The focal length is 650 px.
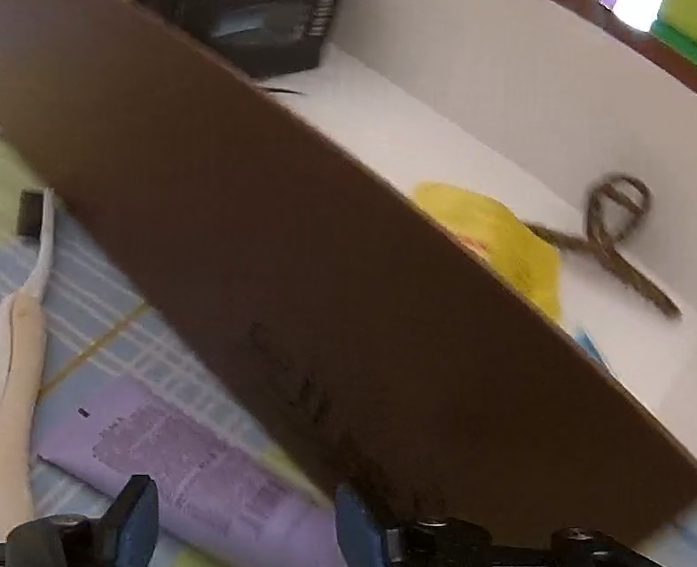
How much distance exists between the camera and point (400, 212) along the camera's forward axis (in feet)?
0.458

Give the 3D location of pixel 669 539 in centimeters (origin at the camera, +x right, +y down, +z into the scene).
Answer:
(13.4, 9.9, 23.2)

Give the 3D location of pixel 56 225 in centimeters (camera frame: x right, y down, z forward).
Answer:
(-12.6, -2.7, 26.8)

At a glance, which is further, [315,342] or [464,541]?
[315,342]

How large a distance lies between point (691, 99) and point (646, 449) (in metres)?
0.244

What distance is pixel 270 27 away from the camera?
35.4 cm

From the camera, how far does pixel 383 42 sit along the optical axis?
41.0cm

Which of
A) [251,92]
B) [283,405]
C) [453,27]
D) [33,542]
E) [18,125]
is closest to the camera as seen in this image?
[33,542]

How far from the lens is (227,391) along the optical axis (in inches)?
9.11

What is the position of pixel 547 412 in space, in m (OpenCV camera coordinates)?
(0.042, 0.026, 0.131)

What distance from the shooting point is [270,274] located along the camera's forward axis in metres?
0.182

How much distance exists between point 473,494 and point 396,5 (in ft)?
1.060

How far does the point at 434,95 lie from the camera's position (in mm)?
401

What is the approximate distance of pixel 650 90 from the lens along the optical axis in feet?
1.001

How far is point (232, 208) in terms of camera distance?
0.183m

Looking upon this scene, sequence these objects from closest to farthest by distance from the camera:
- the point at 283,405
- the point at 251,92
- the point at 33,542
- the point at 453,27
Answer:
the point at 33,542 → the point at 251,92 → the point at 283,405 → the point at 453,27

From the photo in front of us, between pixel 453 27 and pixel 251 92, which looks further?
pixel 453 27

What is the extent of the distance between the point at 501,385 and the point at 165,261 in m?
0.134

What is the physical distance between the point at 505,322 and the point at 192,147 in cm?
10.3

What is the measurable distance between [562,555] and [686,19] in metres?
0.498

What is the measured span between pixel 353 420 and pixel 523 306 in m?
0.073

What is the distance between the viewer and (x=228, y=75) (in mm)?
160
